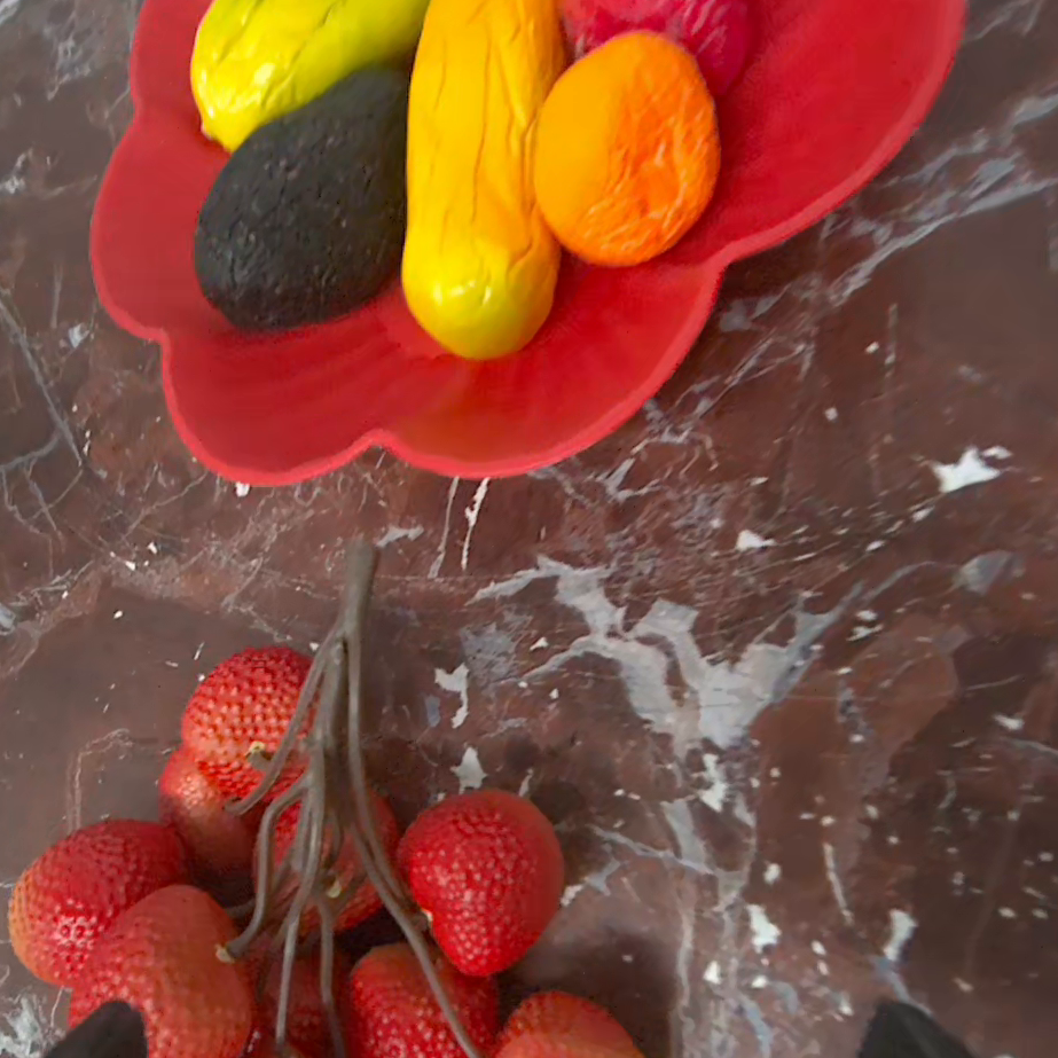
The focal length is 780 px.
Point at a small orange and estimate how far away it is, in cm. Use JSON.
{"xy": [628, 157], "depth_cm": 19.0}
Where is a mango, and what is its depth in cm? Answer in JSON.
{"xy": [322, 0], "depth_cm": 23.9}
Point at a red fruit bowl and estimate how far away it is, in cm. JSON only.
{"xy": [284, 401], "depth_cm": 23.1}
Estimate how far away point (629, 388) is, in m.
0.168
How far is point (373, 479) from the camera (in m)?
0.252
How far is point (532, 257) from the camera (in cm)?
20.5
